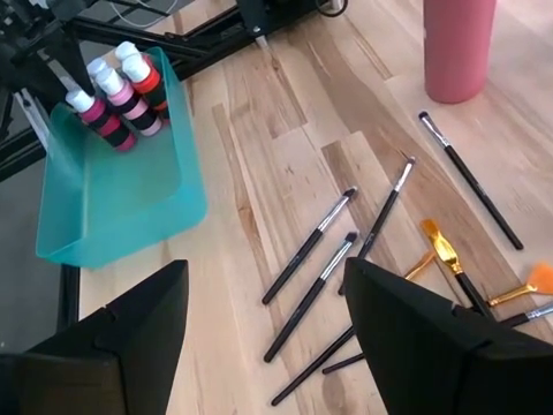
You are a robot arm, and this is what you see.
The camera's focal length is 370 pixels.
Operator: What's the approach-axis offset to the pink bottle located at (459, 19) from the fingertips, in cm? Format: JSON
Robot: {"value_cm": 21.3}
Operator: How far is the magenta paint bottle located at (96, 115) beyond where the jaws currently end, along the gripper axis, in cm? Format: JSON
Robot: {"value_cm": 38.0}
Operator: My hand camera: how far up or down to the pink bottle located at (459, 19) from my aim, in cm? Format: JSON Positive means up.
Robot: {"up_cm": 9.1}
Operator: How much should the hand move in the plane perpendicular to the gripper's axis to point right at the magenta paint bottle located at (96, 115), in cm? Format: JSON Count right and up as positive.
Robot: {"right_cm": -19.1, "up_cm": 0.1}
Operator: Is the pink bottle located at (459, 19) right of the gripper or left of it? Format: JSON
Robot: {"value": "right"}
